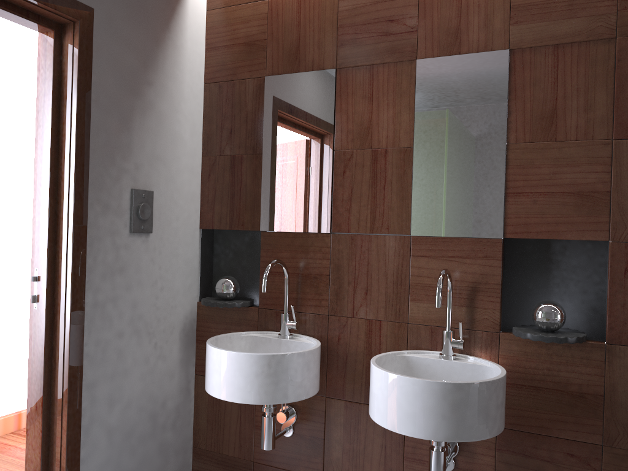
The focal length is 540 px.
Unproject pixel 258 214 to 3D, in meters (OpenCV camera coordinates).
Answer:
(-0.23, -0.09, 2.25)

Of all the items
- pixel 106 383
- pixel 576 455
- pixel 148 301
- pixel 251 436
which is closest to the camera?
pixel 576 455

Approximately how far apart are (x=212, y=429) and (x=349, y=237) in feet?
3.41

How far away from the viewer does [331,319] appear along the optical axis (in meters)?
2.10

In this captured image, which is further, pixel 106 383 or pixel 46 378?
pixel 106 383

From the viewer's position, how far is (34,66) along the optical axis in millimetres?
3388

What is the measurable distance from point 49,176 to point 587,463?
77.0 inches

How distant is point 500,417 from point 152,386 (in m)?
1.31

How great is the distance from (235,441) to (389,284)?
0.96 m

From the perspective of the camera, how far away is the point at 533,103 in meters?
1.80

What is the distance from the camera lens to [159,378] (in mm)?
2175

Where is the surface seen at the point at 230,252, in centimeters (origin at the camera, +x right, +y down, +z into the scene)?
(-38, 8, 245)

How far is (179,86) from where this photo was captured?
87.8 inches

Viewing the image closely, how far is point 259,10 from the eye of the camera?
2255 millimetres

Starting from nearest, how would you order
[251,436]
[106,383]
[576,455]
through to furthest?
[576,455] → [106,383] → [251,436]

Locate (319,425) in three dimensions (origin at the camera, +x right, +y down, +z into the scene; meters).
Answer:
(0.02, 0.74, 2.11)

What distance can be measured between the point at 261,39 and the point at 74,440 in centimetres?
166

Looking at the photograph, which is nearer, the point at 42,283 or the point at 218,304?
the point at 42,283

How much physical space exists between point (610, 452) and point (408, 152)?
117 cm

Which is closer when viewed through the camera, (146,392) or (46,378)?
(46,378)

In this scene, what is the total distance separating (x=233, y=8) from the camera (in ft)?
7.58

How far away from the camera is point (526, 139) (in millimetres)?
1804

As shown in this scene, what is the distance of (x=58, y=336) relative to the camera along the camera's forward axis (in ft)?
5.89
